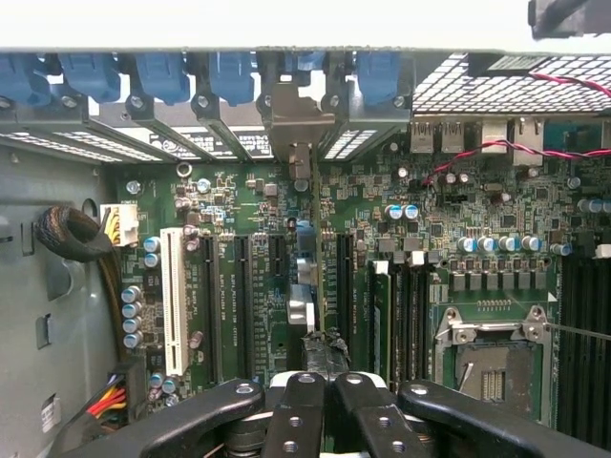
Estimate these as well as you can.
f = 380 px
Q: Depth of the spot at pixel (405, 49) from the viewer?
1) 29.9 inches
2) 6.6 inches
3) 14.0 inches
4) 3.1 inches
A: 4)
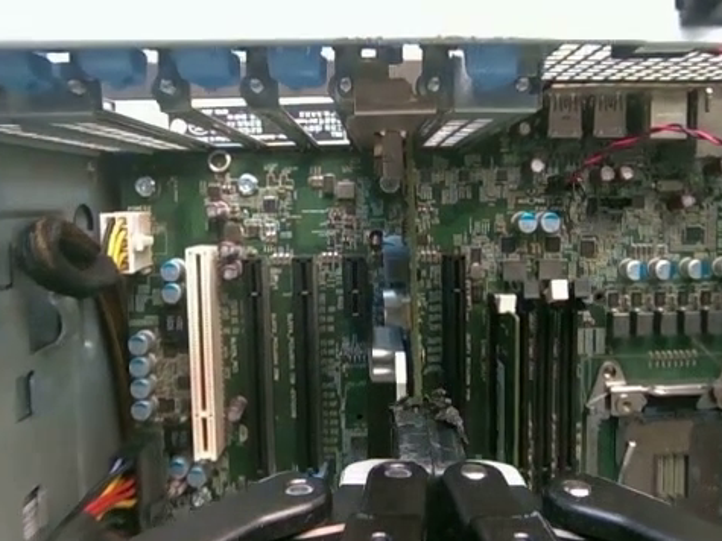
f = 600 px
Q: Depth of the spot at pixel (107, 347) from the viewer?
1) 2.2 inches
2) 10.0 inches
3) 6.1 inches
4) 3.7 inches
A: 2)
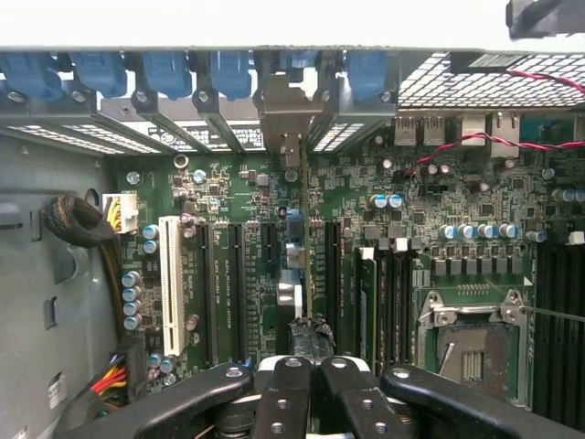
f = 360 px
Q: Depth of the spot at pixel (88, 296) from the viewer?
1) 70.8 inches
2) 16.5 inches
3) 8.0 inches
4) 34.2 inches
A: 3)
